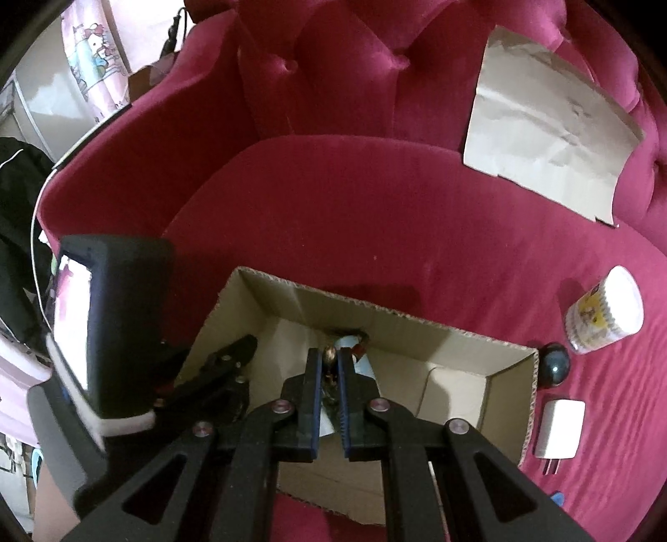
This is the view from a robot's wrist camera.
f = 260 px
Quick one: pixel <142, 422> nearer the lens than the brass keychain at <329, 357>? Answer in JSON.
Answer:
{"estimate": true}
If I'm looking through this camera, how far away is pixel <419, 335> (mm)? Answer in JSON.
Answer:
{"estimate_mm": 150}
Is it pixel <510, 453> or pixel <254, 262> that's farther from the camera? Answer in JSON.
Answer:
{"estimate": "pixel <254, 262>"}
Measure the straight-line distance from the brass keychain at <329, 357> to the box at <458, 334>. In mm, please. Answer in JSON.
Answer:
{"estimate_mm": 74}
